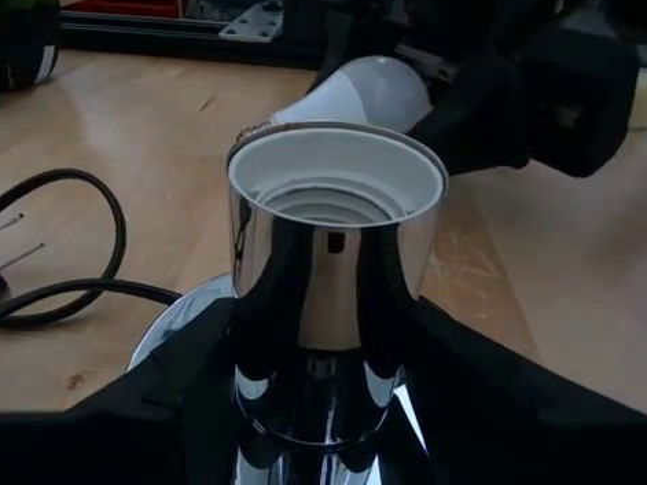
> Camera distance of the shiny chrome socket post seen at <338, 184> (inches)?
3.3 inches or so.
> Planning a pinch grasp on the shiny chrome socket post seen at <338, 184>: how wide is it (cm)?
Best guess: 3.4 centimeters.
